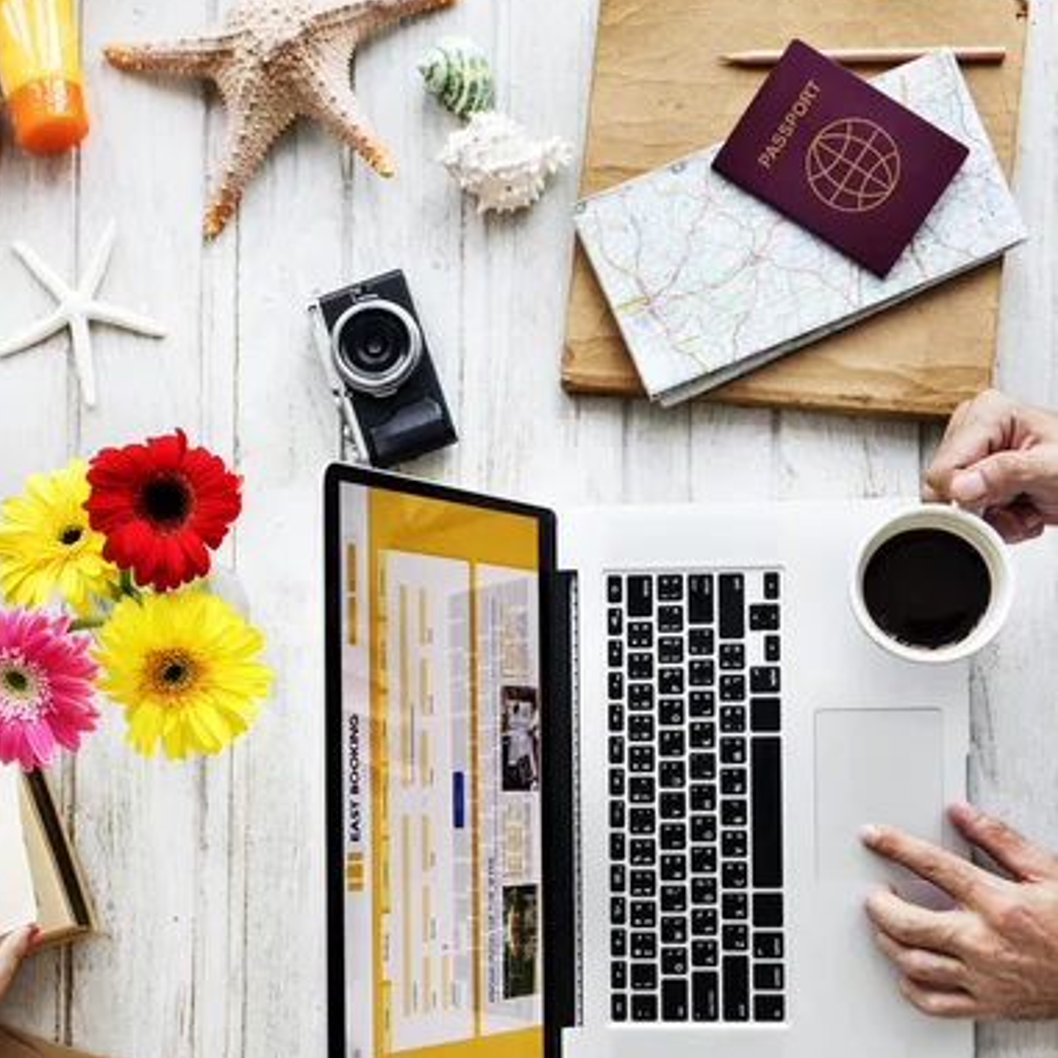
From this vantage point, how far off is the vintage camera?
about 1.50 meters
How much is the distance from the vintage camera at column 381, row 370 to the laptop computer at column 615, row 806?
about 0.30 meters
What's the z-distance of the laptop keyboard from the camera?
about 1.45 meters
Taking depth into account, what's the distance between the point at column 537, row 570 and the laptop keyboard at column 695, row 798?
about 0.17 meters
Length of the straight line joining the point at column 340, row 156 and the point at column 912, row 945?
about 0.60 meters
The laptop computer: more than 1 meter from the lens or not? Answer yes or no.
yes
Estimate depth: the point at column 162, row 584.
about 1.23 meters
